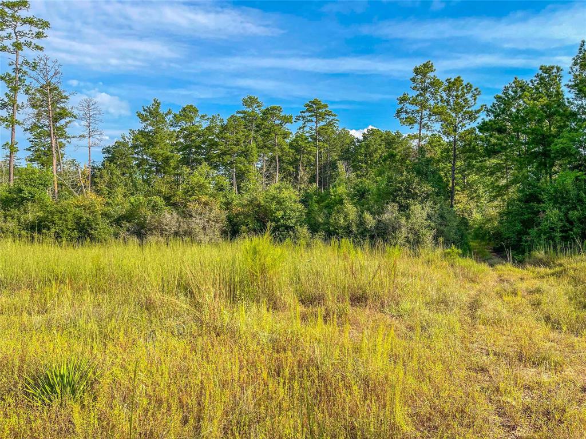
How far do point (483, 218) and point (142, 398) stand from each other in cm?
1715

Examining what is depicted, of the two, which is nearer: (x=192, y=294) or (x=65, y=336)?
(x=65, y=336)

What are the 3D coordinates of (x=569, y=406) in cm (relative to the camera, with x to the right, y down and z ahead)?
(217, 147, 241)

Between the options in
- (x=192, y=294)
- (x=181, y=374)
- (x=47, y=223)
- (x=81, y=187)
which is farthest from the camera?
(x=81, y=187)

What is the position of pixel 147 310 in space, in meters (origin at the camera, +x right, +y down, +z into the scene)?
(-1.92, 1.20, 4.07)

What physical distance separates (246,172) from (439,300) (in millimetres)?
31733

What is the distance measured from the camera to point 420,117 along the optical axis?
19969 mm

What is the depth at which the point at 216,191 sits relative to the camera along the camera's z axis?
20.2 metres

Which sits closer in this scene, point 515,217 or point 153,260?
point 153,260

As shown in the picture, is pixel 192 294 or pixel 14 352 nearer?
pixel 14 352

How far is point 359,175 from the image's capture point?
3656cm

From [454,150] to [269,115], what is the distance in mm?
25878

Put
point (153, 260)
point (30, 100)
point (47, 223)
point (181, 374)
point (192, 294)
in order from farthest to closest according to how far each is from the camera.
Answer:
point (30, 100)
point (47, 223)
point (153, 260)
point (192, 294)
point (181, 374)

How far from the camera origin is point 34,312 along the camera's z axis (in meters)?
3.86

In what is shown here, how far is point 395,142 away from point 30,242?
1419 inches

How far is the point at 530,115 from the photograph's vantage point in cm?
1448

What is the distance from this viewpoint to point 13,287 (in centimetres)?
506

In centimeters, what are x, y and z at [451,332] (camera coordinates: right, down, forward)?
(189, 136, 367)

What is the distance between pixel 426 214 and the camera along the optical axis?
13.8 meters

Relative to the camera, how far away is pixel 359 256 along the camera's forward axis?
18.3 feet

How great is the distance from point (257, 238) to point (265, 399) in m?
2.96

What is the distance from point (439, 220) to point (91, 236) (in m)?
17.4

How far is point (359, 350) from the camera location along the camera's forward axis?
9.84 feet
